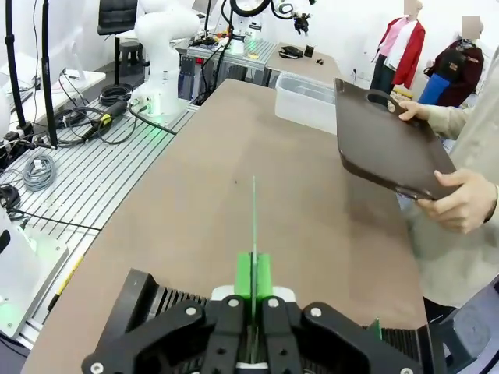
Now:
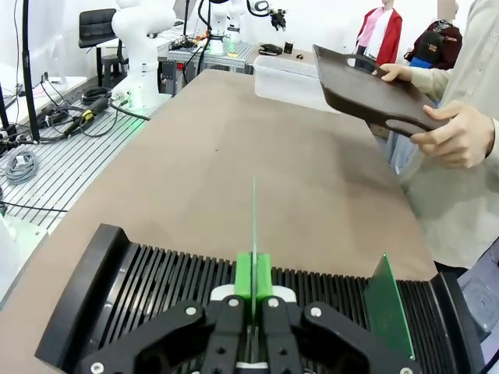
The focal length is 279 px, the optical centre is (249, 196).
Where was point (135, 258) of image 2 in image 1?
[162, 301]
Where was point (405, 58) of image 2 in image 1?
[425, 73]
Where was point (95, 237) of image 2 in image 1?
[126, 282]
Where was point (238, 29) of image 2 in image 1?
[260, 28]
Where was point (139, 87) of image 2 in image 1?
[159, 94]
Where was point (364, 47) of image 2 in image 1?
[385, 57]
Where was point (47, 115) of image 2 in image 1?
[65, 115]
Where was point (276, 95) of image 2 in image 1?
[295, 117]
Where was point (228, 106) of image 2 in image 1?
[248, 128]
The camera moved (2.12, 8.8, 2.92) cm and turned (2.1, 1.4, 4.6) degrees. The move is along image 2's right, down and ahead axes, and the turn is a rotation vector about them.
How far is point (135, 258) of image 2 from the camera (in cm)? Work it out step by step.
Match in image 1: (162, 301)
Lens distortion: too large to triangulate
Depth by eye ≈ 30.5 cm
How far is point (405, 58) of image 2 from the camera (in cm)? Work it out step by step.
Match in image 1: (425, 73)
Lens distortion: too large to triangulate
Depth by eye ≈ 197.9 cm
